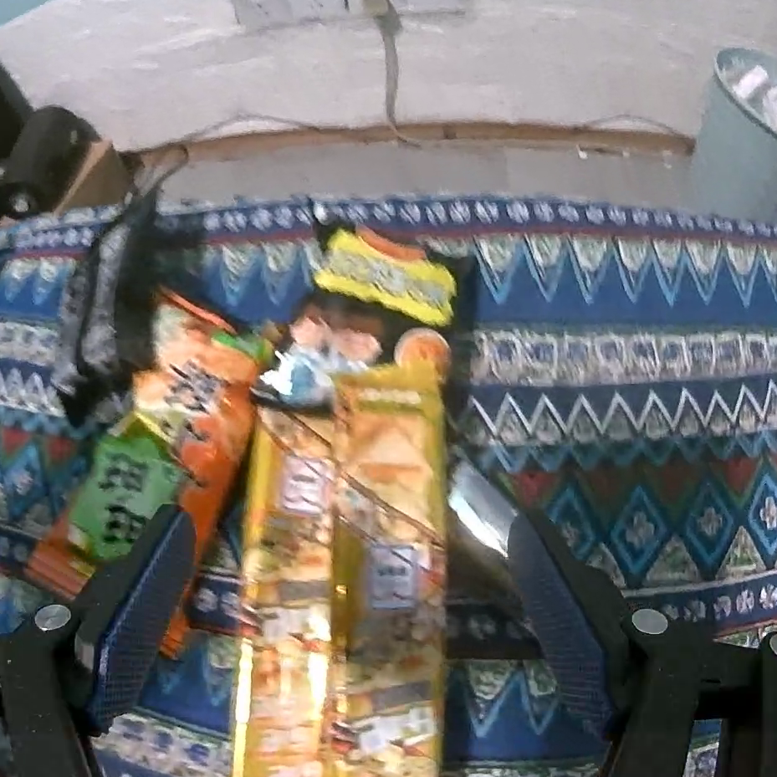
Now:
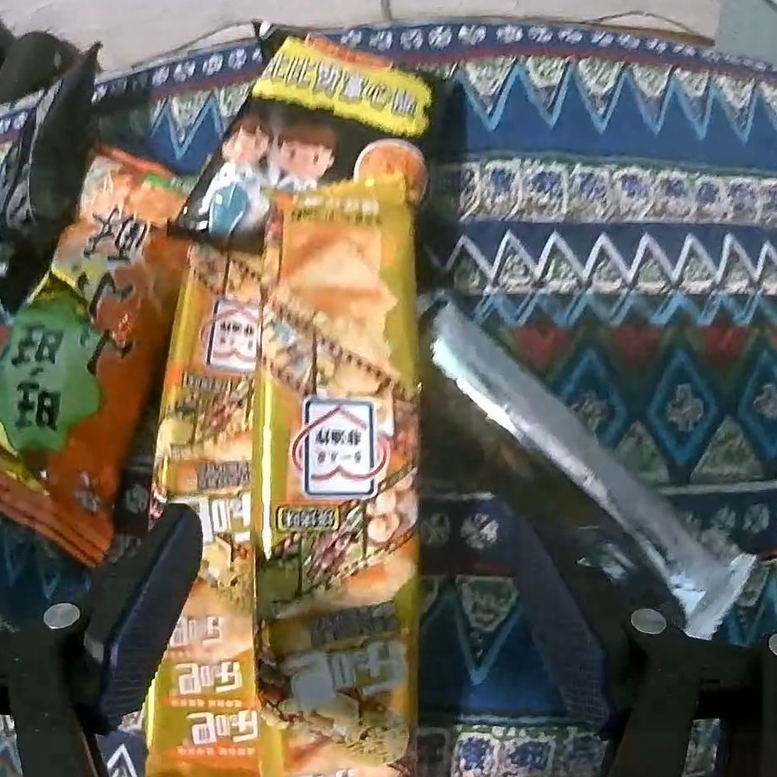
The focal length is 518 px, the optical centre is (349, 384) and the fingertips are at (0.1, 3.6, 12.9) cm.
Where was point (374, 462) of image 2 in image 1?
[416, 587]
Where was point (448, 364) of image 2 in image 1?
[460, 507]
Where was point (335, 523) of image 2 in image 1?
[389, 629]
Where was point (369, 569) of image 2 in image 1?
[411, 659]
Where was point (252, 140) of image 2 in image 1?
[316, 327]
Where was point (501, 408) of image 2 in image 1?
[496, 537]
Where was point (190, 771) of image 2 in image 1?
out of view
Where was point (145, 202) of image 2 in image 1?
[217, 360]
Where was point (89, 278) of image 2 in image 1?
[172, 423]
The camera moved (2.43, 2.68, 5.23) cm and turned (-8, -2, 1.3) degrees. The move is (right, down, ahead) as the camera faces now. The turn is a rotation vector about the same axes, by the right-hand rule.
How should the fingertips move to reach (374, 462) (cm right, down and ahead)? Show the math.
In image 1: (416, 587)
Lens distortion: too large to triangulate
Estimated depth ≈ 12.1 cm
Right of the camera = (x - centre x) × depth / focal length = (374 - 349) × 12.1 / 518 = 0.6 cm
Down from the camera = (y - centre y) × depth / focal length = (462 - 384) × 12.1 / 518 = 1.8 cm
From the fingertips = (right, down, depth) - fingertips = (0.6, 1.8, 12.1) - (0.1, 3.6, 12.9) = (0.5, -1.8, -0.8) cm
Between the fingers? no
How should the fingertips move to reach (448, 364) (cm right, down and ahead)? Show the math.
In image 1: (460, 507)
Lens distortion: too large to triangulate
Estimated depth ≈ 15.1 cm
Right of the camera = (x - centre x) × depth / focal length = (448 - 349) × 15.1 / 518 = 2.9 cm
Down from the camera = (y - centre y) × depth / focal length = (364 - 384) × 15.1 / 518 = -0.6 cm
From the fingertips = (right, down, depth) - fingertips = (2.9, -0.6, 15.1) - (0.1, 3.6, 12.9) = (2.8, -4.2, 2.2) cm
Between the fingers? no
